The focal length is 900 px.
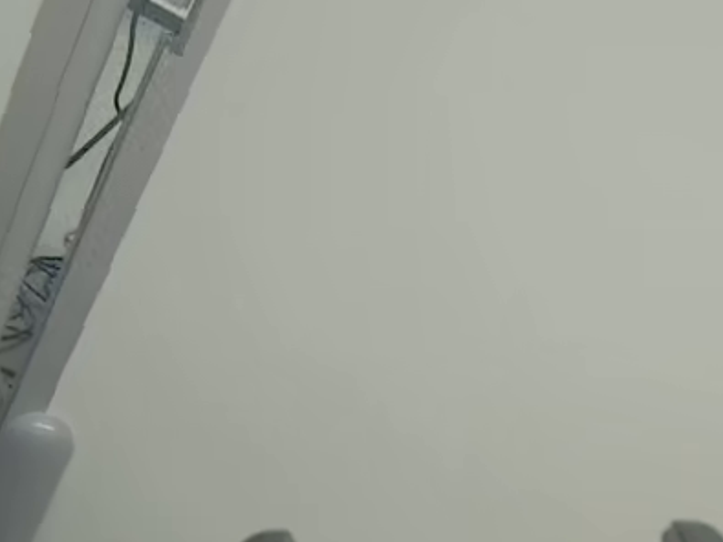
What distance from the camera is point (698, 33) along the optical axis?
50.8 cm

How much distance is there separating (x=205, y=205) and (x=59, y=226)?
0.247ft

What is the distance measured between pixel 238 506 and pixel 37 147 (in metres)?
0.27

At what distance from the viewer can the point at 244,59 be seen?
48.6 cm

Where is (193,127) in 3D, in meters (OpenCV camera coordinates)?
(-0.084, -0.069, 0.497)

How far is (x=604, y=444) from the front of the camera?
2.093 feet

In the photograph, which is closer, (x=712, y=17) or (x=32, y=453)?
(x=712, y=17)

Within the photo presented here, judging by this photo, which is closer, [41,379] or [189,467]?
[41,379]

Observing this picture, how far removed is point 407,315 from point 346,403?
74mm

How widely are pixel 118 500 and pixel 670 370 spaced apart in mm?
384

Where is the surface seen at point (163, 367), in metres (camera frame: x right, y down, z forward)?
(-0.117, 0.059, 0.556)

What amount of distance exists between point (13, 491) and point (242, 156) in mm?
248

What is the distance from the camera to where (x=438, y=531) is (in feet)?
2.16

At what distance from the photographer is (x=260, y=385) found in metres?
0.57

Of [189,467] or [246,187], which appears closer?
[246,187]

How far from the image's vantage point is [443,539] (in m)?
0.66

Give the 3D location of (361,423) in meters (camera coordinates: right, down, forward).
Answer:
(-0.001, 0.101, 0.599)

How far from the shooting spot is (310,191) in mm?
521

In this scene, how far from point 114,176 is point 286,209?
0.09 metres

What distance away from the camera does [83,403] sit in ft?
1.83

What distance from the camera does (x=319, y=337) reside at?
565 mm
